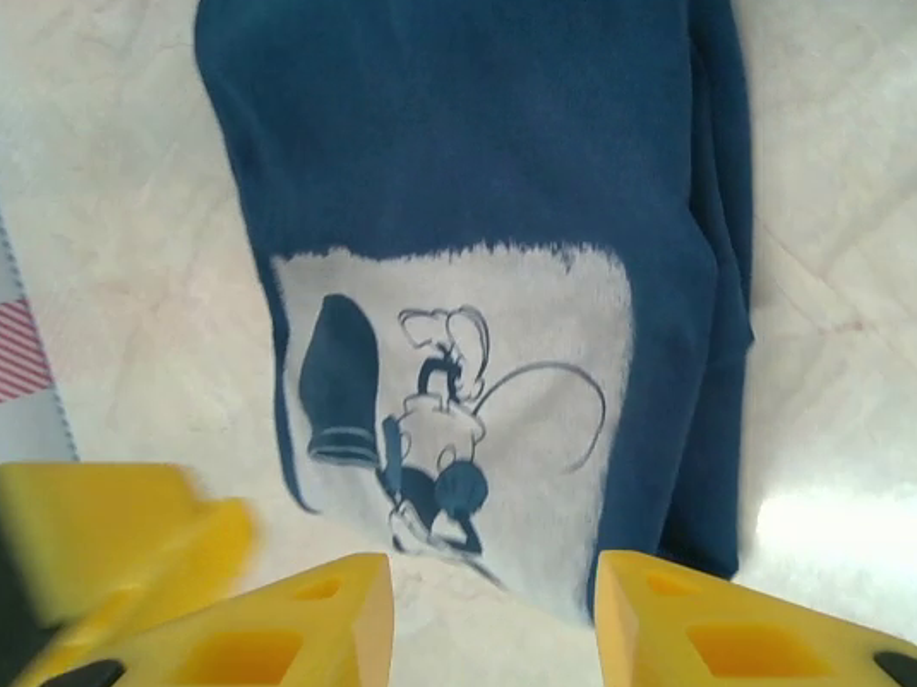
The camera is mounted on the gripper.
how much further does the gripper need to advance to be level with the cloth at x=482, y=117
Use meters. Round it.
0.15

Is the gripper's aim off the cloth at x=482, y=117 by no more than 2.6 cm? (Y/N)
N

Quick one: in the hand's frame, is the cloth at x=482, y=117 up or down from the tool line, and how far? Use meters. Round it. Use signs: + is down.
-0.04

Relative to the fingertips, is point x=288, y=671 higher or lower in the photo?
lower

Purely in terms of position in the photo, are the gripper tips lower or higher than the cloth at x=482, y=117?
lower

